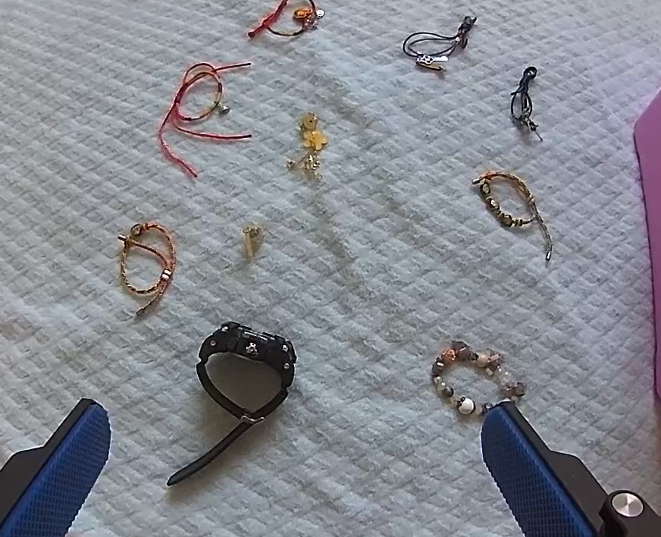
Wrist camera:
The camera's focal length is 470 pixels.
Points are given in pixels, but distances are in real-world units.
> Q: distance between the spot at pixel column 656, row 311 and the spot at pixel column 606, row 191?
Approximately 12.5 centimetres
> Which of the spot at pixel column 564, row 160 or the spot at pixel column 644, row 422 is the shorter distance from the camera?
The spot at pixel column 644, row 422
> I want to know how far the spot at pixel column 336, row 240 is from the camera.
Approximately 36.0 centimetres
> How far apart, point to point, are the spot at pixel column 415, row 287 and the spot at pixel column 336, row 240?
Approximately 7.1 centimetres
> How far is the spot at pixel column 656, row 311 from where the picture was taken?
Approximately 36.1 centimetres
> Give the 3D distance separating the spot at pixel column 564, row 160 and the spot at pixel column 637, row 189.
Approximately 9.5 centimetres
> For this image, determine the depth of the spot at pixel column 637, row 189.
Approximately 39.9 centimetres
